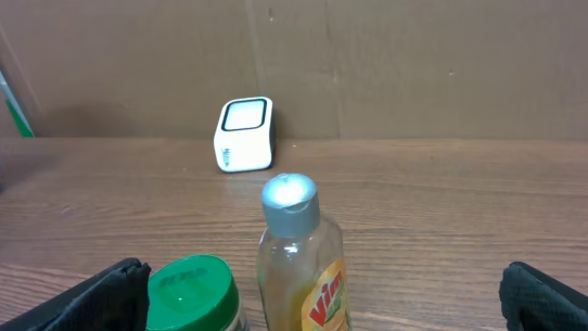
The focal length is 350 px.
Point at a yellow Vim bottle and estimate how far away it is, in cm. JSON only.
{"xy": [302, 271], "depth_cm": 19.2}
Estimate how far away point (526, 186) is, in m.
0.45
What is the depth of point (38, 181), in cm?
61.7
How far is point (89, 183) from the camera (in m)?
0.59
